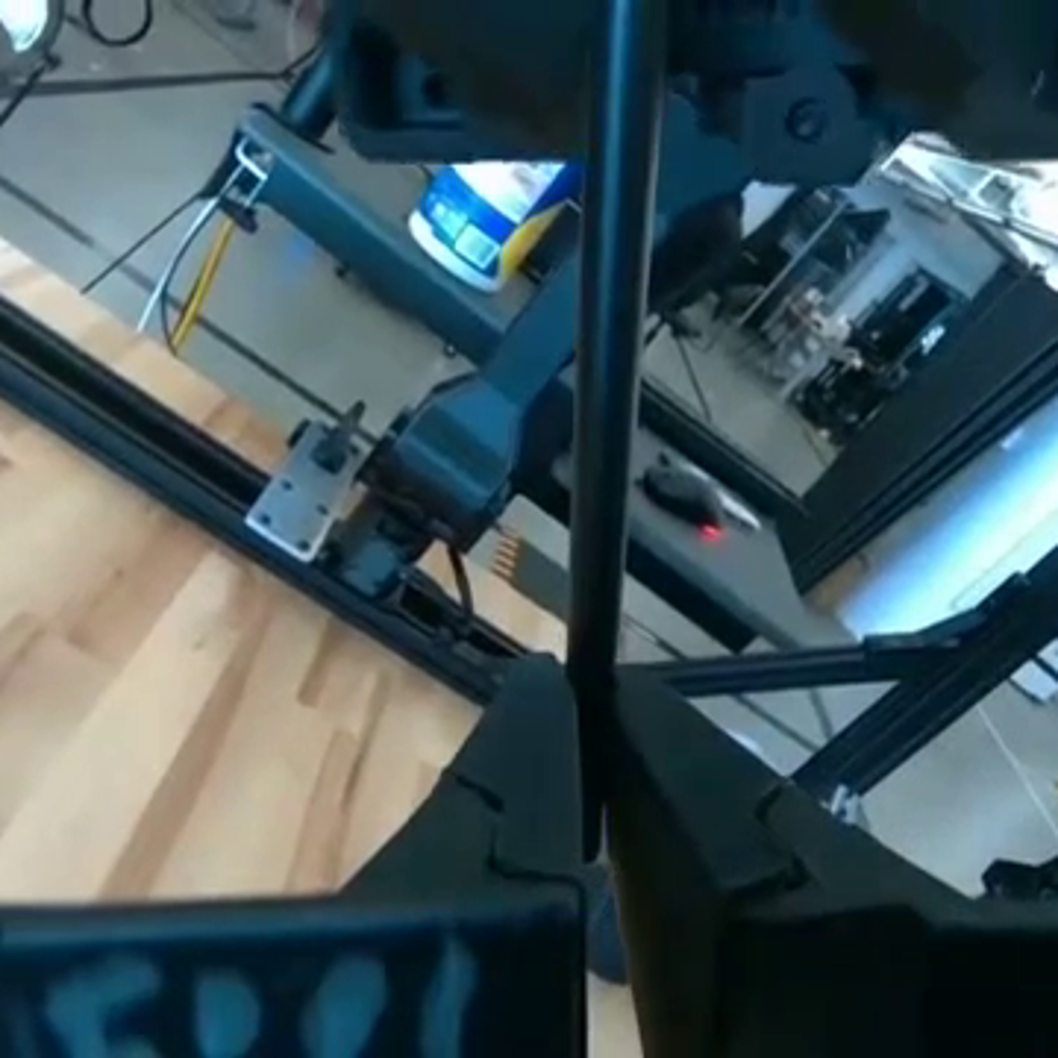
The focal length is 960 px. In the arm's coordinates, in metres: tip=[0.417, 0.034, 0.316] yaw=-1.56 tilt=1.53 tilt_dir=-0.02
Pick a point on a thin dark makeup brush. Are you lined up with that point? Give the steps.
Thin dark makeup brush: pixel (595, 383)
Spot straight below the gripper: below the picture
Offset right in the picture: about -0.025 m
Offset up in the picture: about -0.007 m (as if seen from straight overhead; perspective puts the point's pixel above the landing spot)
Picture right, in the arm's axes = (cos(yaw), sin(yaw)) = (cos(-1.56), sin(-1.56)) = (0.011, -1.000)
Picture up, in the arm's axes = (-sin(yaw), cos(yaw)) = (1.000, 0.011)
Move = offset right * picture right + offset up * picture up = -0.025 * (0.011, -1.000) + (-0.007) * (1.000, 0.011) = (-0.007, 0.025) m
Goal = tip + move = (0.417, 0.034) + (-0.007, 0.025) = (0.410, 0.059) m
Distance to move = sqrt((-0.007)^2 + 0.025^2) = 0.026 m
Lined up (within 0.02 m)? 0.026 >= 0.02, so no
